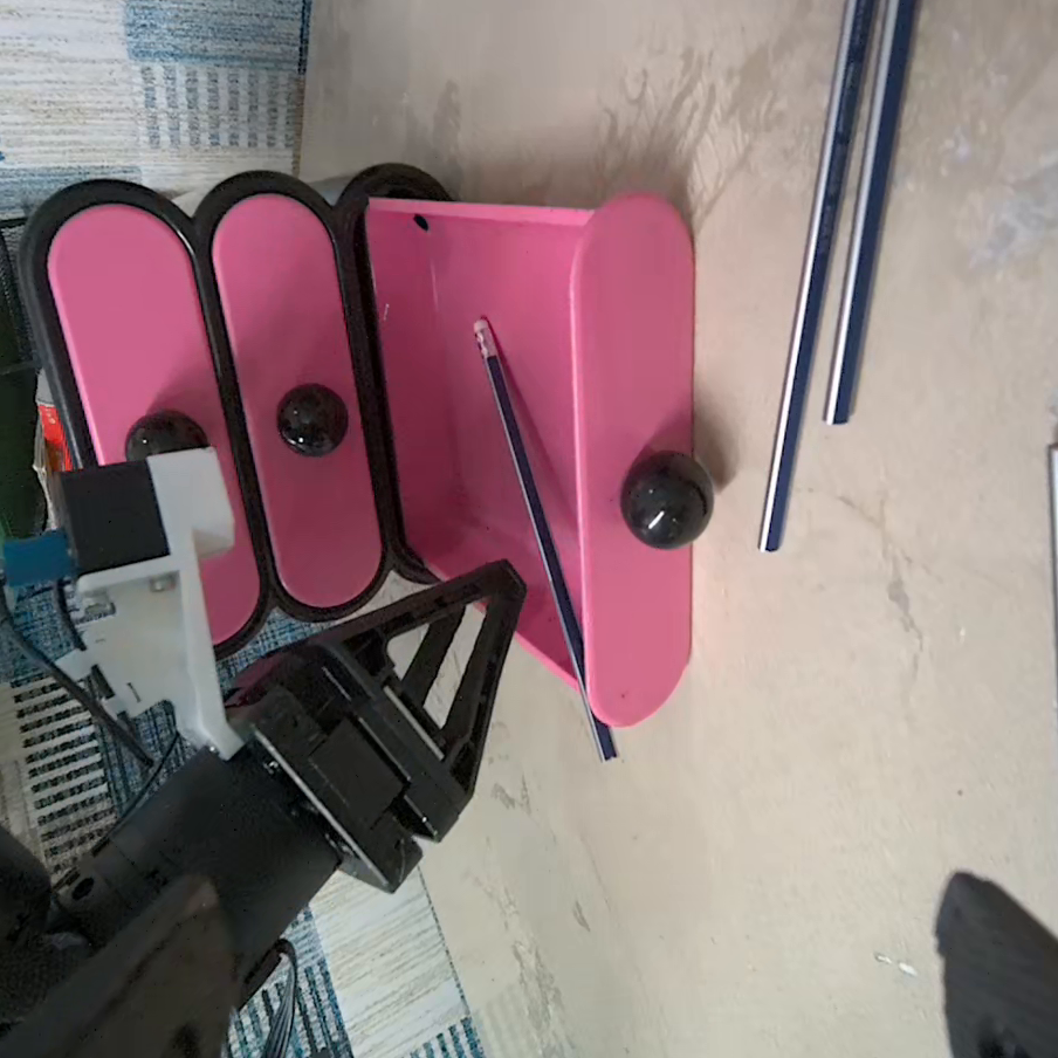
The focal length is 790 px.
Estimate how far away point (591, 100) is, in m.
0.29
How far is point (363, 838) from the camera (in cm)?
22.8
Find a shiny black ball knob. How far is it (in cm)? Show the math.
Pixel: (668, 487)
Opposite edges: (622, 500), (714, 500)
Span in the image = 714 - 622 = 92 px
Physical span ≈ 3.1 cm
Depth = focal length · physical span / span in the image = 790 · 3.1 / 92 = 26.6 cm
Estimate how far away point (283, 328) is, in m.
0.36
